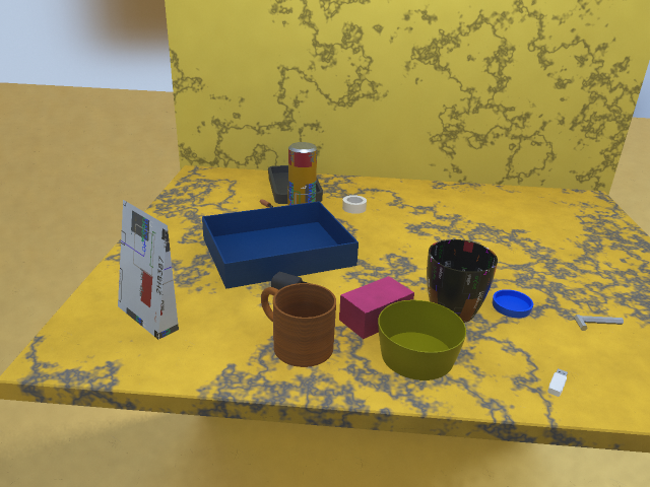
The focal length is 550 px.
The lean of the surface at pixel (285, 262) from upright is 0 deg.
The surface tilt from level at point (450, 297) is 81 deg.
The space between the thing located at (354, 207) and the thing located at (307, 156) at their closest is 5.7cm.
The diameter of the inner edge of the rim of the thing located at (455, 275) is 8.8cm.
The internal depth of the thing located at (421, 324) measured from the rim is 4.6cm.
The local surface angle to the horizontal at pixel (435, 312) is 82 deg.
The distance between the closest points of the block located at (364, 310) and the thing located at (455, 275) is 2.4cm.
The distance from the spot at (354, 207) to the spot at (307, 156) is 14.6cm.
